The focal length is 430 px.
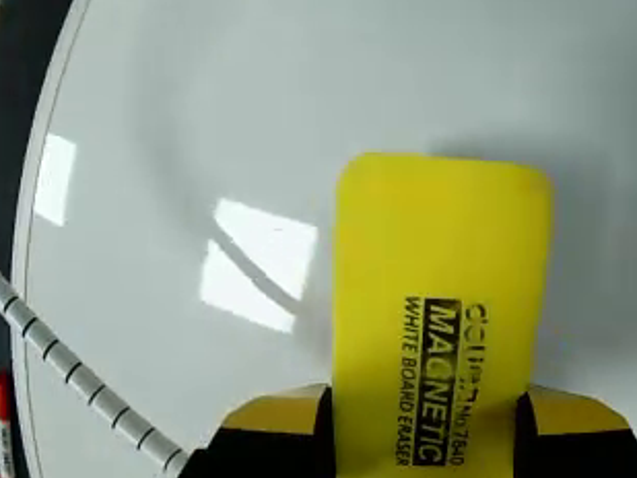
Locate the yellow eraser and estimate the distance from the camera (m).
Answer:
(440, 345), 0.091 m

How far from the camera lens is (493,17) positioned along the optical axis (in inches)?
5.36

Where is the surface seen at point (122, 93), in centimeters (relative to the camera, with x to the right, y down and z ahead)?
(-9.7, -6.5, 18.6)

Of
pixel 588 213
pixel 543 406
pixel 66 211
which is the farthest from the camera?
pixel 66 211

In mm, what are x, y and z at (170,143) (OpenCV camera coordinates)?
(-66, -39, 179)

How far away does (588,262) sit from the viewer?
0.133 meters

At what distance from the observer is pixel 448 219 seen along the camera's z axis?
8.8 centimetres

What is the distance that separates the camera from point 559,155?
13.4 cm

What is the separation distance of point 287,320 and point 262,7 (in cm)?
12.7

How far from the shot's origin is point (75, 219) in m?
0.200

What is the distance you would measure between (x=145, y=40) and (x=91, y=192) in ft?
0.250

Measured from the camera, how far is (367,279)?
93 mm

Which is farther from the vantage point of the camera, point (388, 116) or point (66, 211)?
point (66, 211)

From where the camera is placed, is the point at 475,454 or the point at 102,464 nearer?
the point at 475,454

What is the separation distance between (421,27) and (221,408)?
0.179 m

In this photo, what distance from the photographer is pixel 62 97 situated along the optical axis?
0.654ft

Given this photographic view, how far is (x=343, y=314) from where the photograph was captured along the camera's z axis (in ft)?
0.313

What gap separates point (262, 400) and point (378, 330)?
0.108 ft
